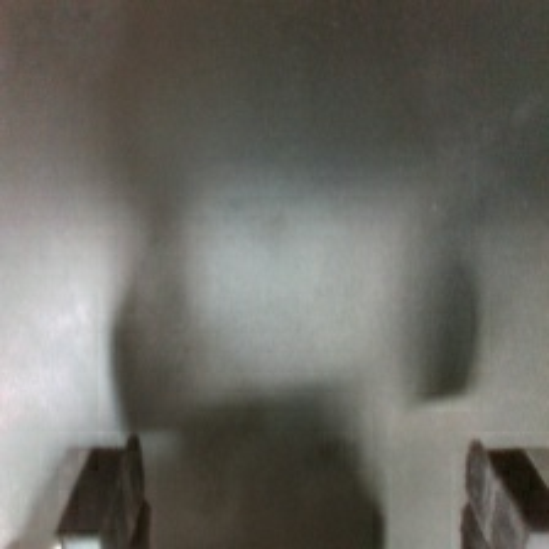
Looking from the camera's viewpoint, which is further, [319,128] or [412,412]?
[412,412]

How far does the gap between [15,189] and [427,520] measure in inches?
4.22

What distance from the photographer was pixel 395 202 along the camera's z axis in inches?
3.16

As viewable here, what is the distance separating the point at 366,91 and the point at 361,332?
0.031 m

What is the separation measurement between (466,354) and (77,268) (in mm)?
87

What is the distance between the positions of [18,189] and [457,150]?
0.284ft

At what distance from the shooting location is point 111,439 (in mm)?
93

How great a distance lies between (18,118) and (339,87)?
6.0 centimetres

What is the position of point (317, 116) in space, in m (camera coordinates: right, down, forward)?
(0.008, -0.017, 0.075)

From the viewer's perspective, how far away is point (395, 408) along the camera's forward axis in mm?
95

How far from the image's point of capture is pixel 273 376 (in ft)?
0.296

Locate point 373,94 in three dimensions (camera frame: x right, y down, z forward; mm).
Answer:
(18, -19, 74)

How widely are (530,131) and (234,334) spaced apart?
0.215ft

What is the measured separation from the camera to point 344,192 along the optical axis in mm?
79

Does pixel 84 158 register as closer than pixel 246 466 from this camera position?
Yes

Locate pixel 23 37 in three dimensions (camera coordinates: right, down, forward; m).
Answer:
(-0.045, -0.023, 0.068)

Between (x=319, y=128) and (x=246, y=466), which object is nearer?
(x=319, y=128)

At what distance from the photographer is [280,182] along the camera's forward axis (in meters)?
0.078

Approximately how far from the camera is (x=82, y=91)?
0.071 metres

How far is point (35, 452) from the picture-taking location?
9.2 centimetres

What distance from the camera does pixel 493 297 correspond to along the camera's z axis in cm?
8.8
